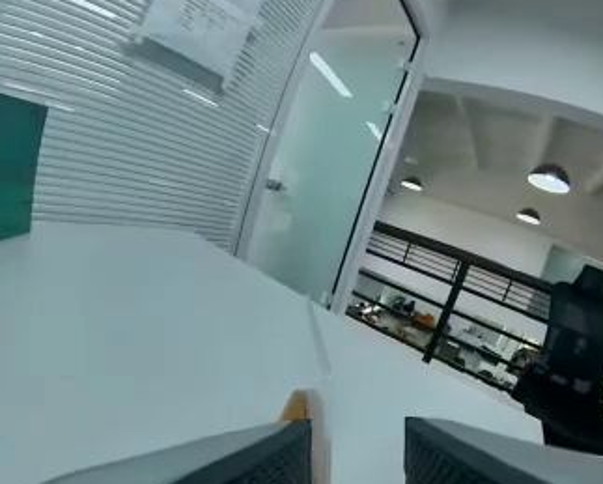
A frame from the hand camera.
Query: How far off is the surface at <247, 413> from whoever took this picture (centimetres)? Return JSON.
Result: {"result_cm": 23.8}
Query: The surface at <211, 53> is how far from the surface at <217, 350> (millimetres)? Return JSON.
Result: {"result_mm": 899}
